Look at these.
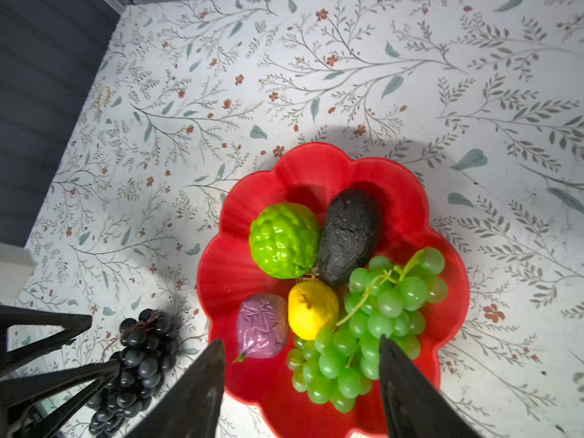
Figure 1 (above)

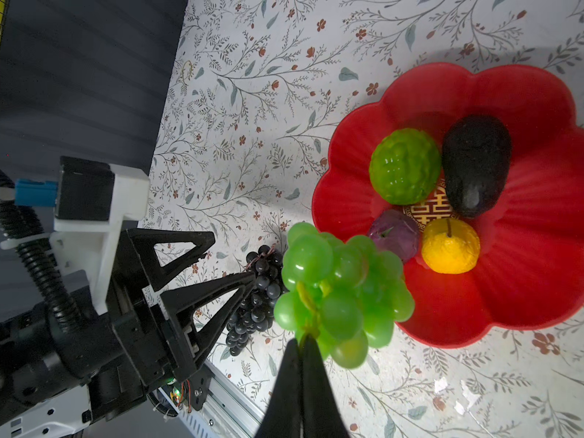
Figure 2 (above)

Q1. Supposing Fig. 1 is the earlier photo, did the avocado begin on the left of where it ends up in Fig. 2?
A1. Yes

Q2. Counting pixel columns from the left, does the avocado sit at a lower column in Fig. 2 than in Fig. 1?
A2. No

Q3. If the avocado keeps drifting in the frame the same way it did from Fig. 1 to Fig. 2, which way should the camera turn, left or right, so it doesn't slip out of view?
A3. Right

